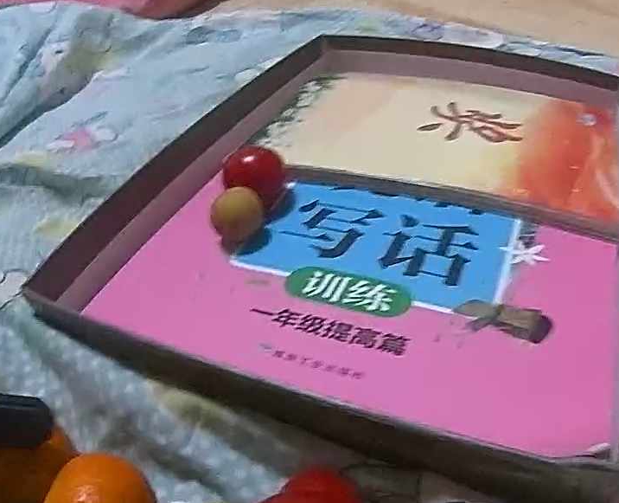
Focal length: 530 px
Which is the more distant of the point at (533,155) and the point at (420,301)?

The point at (533,155)

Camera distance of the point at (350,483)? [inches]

5.6 inches

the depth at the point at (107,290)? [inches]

9.0 inches

